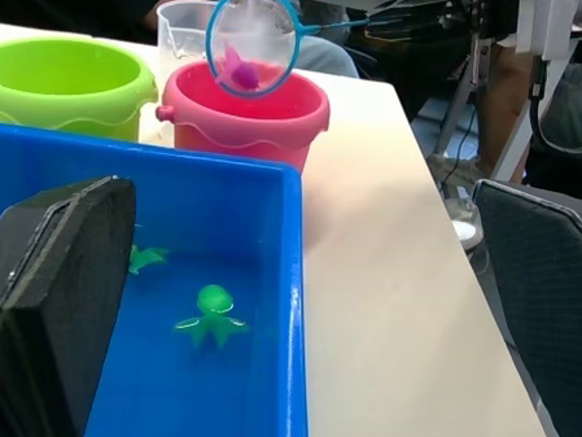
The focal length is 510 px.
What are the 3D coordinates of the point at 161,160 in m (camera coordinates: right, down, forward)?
(-0.075, -0.034, 0.292)

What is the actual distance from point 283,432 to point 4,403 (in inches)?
4.97

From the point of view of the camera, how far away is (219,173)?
29.3 centimetres

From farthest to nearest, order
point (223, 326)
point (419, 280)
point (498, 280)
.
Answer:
point (419, 280)
point (223, 326)
point (498, 280)

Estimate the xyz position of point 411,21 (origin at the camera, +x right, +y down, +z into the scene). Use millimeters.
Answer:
(93, -153, 398)

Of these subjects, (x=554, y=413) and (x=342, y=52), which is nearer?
(x=554, y=413)

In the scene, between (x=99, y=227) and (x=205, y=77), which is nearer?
(x=99, y=227)

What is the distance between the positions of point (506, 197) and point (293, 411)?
0.383 ft

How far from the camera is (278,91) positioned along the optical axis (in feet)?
1.262

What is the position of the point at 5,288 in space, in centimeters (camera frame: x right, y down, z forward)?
(-3.3, 0.8, 5.8)

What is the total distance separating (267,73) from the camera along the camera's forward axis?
0.377 metres

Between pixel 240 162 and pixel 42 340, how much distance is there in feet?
0.781

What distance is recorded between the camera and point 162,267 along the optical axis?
1.017 ft

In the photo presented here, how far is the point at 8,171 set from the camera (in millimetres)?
295

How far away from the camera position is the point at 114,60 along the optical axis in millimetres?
371

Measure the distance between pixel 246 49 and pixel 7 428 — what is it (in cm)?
34.7

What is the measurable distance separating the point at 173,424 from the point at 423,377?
0.149 m

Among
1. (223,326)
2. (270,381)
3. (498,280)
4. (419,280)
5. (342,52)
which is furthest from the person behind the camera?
(342,52)

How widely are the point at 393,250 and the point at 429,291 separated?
0.150ft

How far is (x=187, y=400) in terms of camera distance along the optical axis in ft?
0.774

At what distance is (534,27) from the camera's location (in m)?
0.367

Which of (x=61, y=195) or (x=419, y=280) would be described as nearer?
(x=61, y=195)

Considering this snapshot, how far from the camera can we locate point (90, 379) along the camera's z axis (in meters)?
0.073
